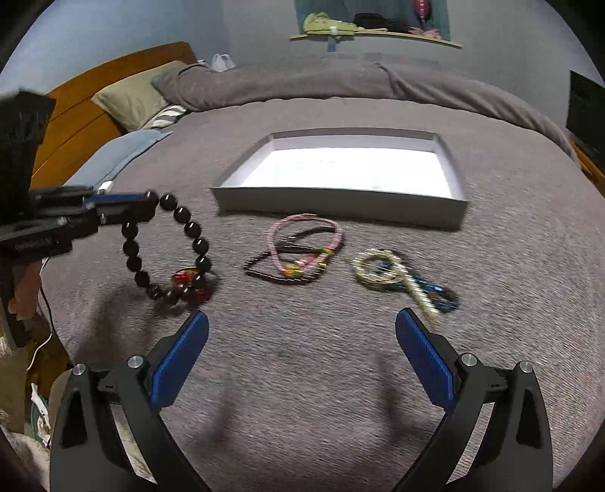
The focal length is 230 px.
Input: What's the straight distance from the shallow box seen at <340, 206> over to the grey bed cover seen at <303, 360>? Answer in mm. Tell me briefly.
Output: Somewhere around 147 mm.
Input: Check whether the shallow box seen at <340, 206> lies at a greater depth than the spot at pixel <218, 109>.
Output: no
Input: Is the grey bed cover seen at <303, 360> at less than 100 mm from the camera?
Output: no
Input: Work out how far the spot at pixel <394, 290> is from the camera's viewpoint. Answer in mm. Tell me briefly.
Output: 167 mm.
